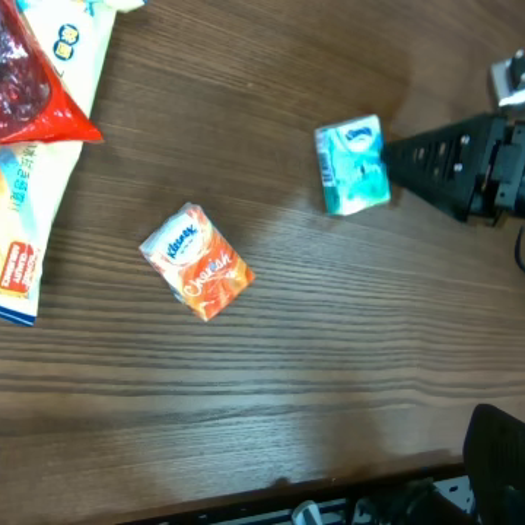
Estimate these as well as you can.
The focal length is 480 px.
Q: Am I to the right of the small orange pack at (188, 253), meaning I should slide left? Return JSON.
A: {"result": true}
Q: Along the direction of approach, how far does the small orange pack at (188, 253) lie ahead of the tips? Use cm. A rough figure will do. Return JSON.
A: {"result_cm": 23}
Q: Figure out the distance from the fingertips to the teal pack at (350, 140). Use cm. A rough figure will do. Return JSON.
A: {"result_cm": 33}
